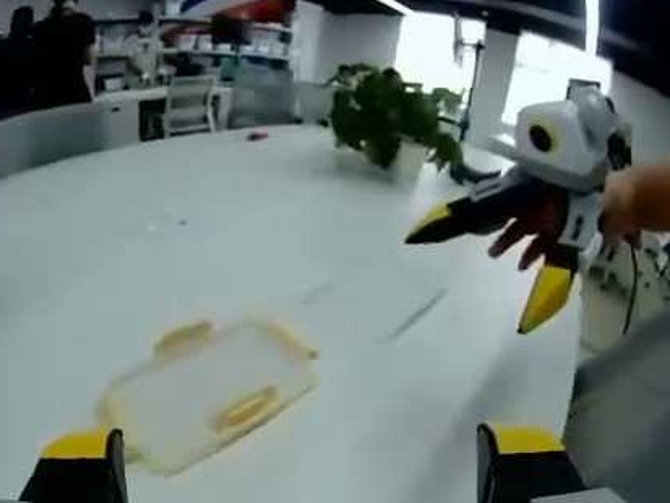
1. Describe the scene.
A large white table in a bright room has a clear plastic item with yellow edges and latches on it, and a leafy green potted plant farther back. On the right, a hand holds a white and black gripper with yellow tips. Chairs, shelves and people are visible in the background.
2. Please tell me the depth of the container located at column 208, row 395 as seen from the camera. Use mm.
261
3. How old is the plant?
Can't tell from the photo.
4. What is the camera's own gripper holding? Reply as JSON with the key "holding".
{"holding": null}
